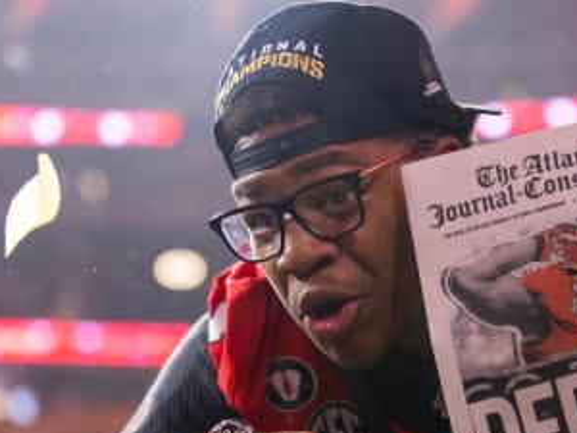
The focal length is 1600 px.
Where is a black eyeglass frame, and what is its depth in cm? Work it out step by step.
Pixel: (302, 222)
Opposite edges: (225, 243), (431, 145)
Span in pixels = sqrt((431 - 225)^2 + (243 - 145)^2) = 228 px
Actual span ≈ 16.3 cm
Depth = focal length * actual span / span in pixels = 1600 * 16.3 / 228 = 114.4 cm
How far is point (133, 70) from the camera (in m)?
1.302
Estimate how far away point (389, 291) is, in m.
1.161
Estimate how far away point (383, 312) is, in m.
1.162
